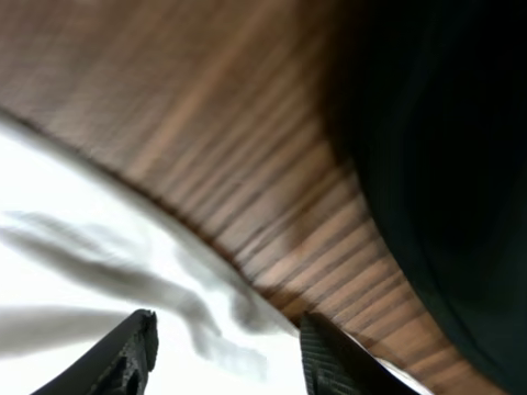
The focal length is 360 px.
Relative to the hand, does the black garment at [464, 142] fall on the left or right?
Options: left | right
right
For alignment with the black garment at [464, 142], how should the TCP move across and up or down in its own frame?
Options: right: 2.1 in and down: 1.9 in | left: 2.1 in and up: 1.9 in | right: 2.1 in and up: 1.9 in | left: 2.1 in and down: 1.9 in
right: 2.1 in and up: 1.9 in
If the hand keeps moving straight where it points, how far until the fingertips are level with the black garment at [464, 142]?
0.3 in
